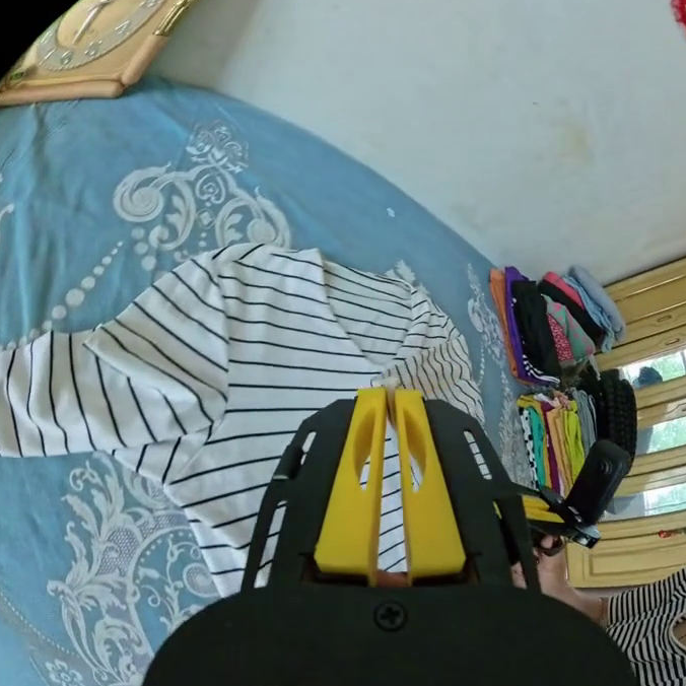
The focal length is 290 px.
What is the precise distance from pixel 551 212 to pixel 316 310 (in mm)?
1066

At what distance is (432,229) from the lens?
86.1 centimetres

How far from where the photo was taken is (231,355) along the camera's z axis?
0.324 m

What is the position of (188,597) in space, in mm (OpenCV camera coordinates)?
(-167, 231, 184)

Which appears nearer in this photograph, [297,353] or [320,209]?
[297,353]

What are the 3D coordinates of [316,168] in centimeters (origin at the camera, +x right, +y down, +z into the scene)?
(-7.1, -38.9, 58.8)

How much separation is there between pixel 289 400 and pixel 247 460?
0.303 feet

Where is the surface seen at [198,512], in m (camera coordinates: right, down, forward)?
(-0.146, 0.152, 0.224)

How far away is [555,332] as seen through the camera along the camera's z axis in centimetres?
114.3

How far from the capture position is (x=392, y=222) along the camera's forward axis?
27.57 inches

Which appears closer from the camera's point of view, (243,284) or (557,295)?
(243,284)

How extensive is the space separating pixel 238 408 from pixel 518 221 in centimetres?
117.2

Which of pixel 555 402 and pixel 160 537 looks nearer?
pixel 160 537

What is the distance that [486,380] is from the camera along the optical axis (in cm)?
73.0

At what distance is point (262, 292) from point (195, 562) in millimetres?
331

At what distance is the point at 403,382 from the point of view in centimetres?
49.6

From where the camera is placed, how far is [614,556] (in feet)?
2.930

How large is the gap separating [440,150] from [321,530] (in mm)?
922

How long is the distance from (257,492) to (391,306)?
406 mm

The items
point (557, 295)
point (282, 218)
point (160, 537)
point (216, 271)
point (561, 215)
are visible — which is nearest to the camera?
point (160, 537)

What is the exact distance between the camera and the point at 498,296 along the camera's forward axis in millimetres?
965

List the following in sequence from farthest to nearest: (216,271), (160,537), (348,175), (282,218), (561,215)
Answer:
1. (561,215)
2. (348,175)
3. (282,218)
4. (216,271)
5. (160,537)

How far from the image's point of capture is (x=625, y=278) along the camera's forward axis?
1.218 metres
